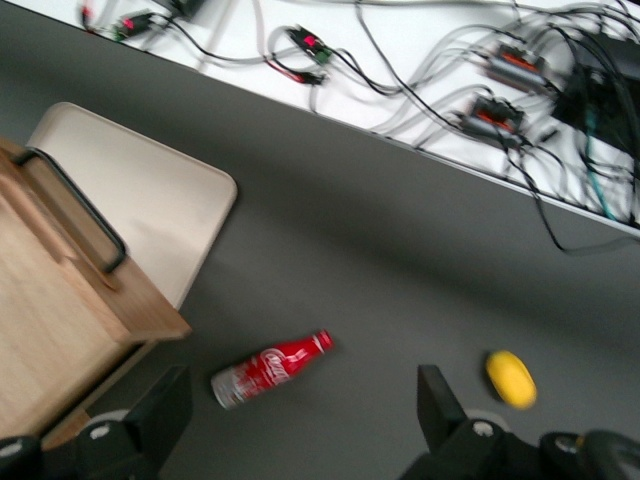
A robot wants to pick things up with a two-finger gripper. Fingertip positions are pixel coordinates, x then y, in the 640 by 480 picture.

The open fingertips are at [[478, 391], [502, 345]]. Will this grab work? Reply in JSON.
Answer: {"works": false, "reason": "slips"}

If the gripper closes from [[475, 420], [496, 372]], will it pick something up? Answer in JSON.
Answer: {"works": false, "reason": "finger_hits_object"}

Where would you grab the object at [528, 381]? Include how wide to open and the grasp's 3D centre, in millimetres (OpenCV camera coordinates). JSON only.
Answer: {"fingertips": [[495, 398], [519, 356]], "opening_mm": 75, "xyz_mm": [282, 211, 590]}

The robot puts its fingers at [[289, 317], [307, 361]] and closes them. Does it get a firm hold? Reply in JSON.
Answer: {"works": false, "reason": "finger_hits_object"}

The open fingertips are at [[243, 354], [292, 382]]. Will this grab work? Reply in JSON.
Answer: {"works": true}

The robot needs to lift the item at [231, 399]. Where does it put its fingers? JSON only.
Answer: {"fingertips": [[266, 342], [285, 386]]}

